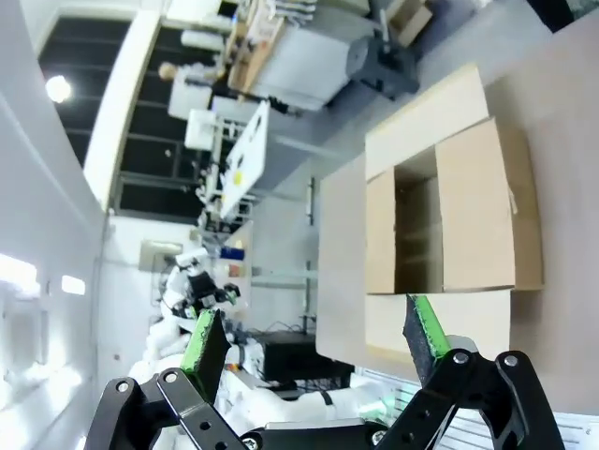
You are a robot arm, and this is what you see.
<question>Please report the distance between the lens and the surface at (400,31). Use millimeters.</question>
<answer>2031mm.</answer>
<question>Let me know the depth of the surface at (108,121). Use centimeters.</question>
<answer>449.9cm.</answer>
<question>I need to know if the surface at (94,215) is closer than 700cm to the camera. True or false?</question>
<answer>True.</answer>
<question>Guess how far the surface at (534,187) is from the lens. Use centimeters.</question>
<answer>45.3cm.</answer>
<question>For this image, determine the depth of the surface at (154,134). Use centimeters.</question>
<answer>511.4cm.</answer>
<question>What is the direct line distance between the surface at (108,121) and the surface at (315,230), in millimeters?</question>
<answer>3813mm.</answer>
